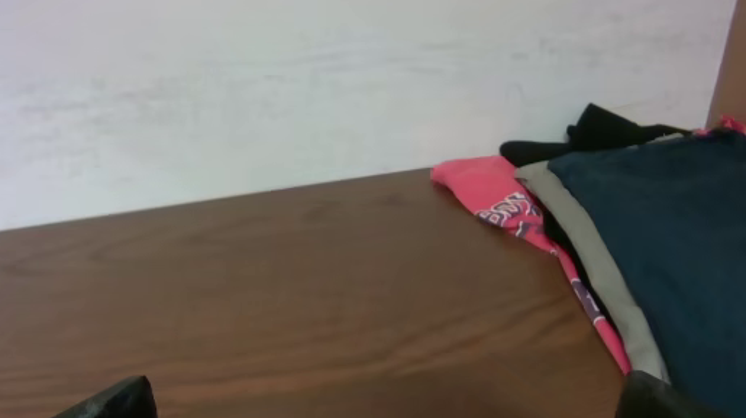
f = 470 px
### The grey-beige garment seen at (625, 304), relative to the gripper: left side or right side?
Right.

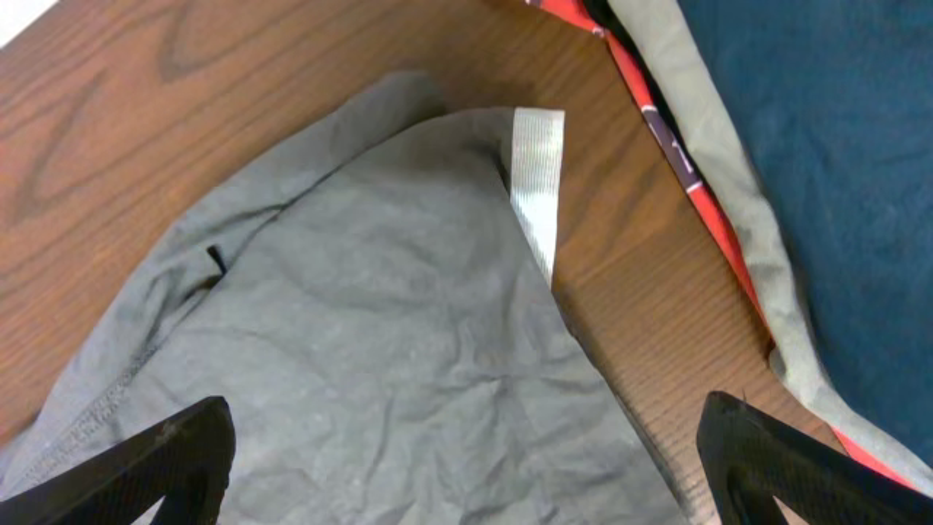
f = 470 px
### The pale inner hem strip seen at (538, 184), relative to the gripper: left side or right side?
Right.

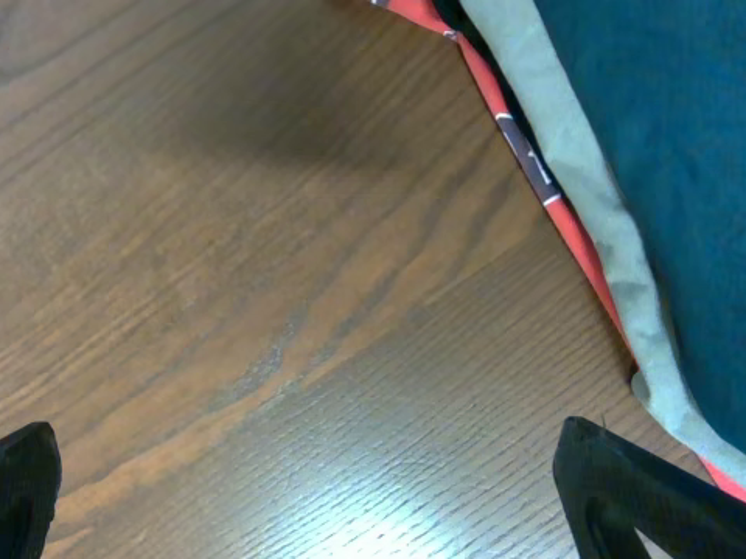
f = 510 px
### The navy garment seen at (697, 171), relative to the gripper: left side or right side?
Right.

